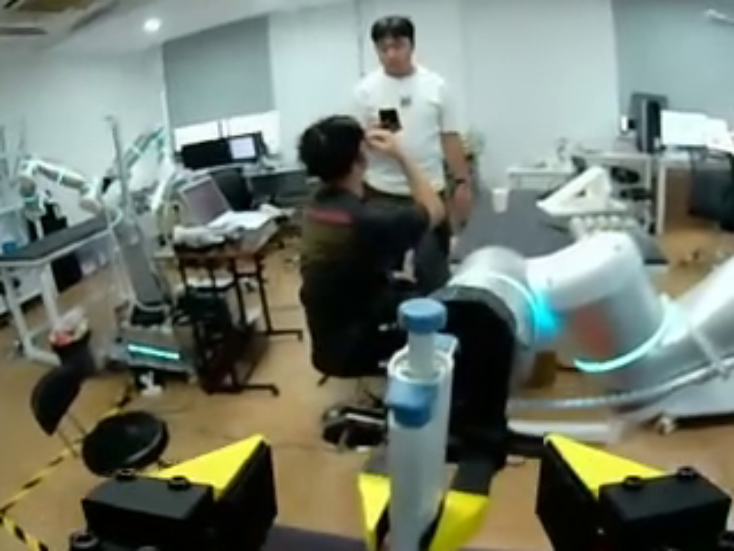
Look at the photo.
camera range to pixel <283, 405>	2.182 meters.
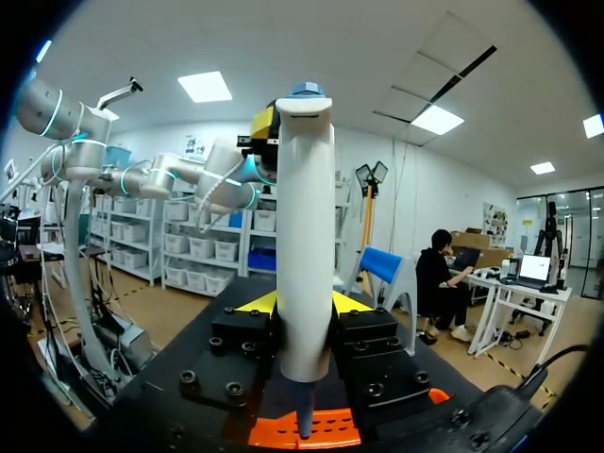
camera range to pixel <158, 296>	1.826 meters.
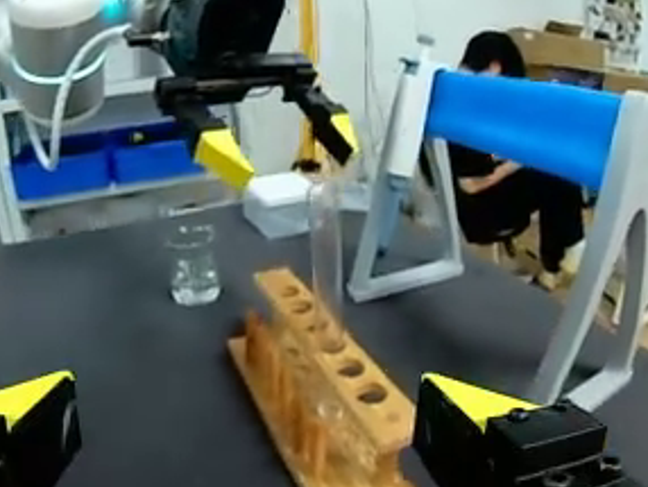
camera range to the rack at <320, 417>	0.333 meters.
